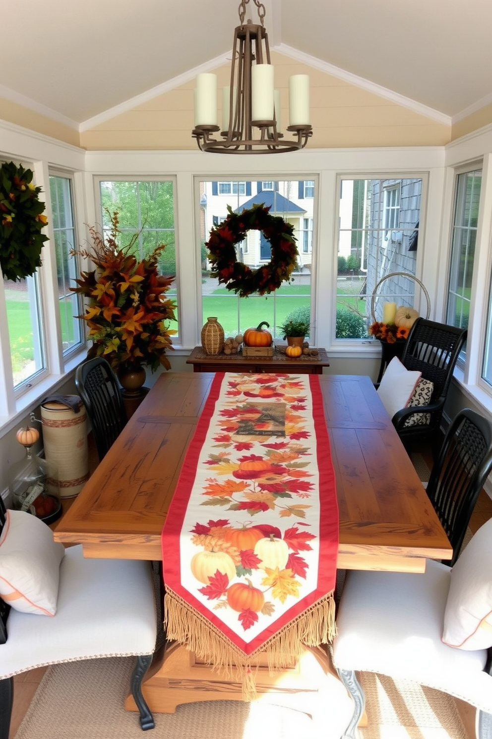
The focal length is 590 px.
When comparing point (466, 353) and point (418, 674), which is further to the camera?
point (466, 353)

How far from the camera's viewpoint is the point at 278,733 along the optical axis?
2.06 meters

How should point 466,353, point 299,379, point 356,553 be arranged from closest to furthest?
point 356,553 < point 299,379 < point 466,353

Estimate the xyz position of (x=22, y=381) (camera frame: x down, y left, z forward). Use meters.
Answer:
(0.07, 1.43, 3.80)

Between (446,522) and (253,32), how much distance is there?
6.54 ft

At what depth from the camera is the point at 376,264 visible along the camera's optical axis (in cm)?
501

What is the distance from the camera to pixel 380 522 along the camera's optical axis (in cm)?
192

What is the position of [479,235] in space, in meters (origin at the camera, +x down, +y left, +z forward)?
(-0.86, -1.50, 3.81)

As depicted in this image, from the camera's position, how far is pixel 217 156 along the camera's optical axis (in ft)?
15.4

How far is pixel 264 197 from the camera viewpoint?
4926 mm

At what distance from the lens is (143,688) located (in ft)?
6.90

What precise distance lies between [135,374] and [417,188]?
8.88 feet

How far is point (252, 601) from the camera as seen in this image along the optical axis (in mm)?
1809

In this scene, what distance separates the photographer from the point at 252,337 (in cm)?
462

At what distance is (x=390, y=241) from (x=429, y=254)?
356 mm

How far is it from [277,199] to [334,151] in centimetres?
59

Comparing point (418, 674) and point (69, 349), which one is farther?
point (69, 349)

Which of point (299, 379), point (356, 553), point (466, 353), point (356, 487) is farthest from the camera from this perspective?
point (466, 353)

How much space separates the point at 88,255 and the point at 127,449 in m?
2.28

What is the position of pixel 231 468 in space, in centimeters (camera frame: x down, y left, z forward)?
(38, 5, 225)

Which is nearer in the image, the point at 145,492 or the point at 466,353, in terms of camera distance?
the point at 145,492

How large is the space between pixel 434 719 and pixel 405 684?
180 millimetres

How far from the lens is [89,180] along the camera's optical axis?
4.77 metres
